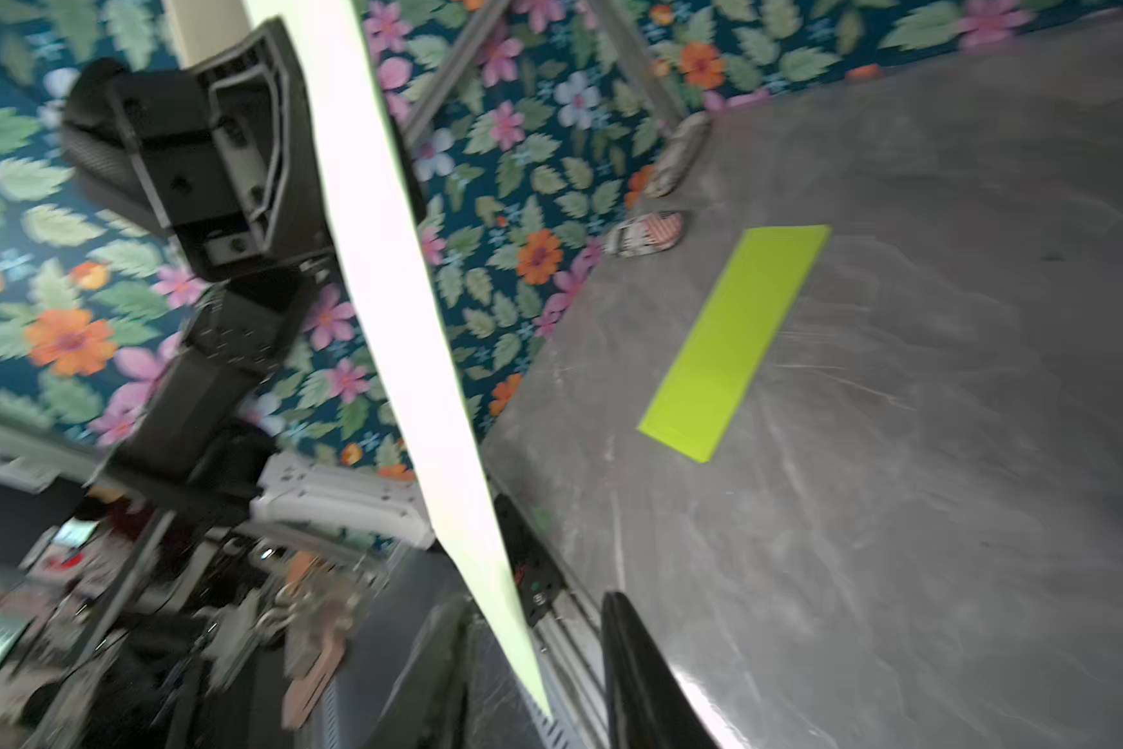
Q: From the camera's view, to reach the paper at 695,403, which way must the marble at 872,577 travel horizontally?
A: Left
Q: The paper at 695,403 is staying where it is; to get the marble there, must it go farther from the camera or closer to it?
A: Farther
Q: with the marble as reference, is the paper at 695,403 up or down in the image
A: Up
